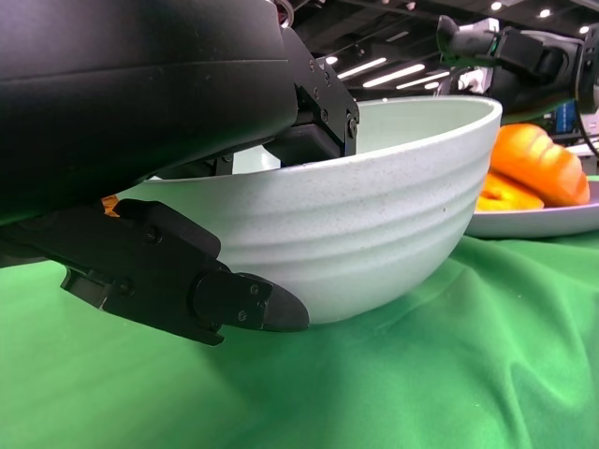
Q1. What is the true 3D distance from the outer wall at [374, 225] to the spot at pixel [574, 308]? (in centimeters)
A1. Roughly 11.9 cm.

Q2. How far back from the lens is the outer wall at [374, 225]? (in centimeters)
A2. Close to 13.1 cm.

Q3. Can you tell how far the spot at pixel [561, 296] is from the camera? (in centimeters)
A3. Estimated at 18.2 cm.

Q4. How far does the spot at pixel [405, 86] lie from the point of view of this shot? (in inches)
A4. Its depth is about 228.8 in.

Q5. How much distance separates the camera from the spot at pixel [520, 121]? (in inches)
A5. 14.6 in from the camera.

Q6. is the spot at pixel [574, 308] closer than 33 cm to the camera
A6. Yes

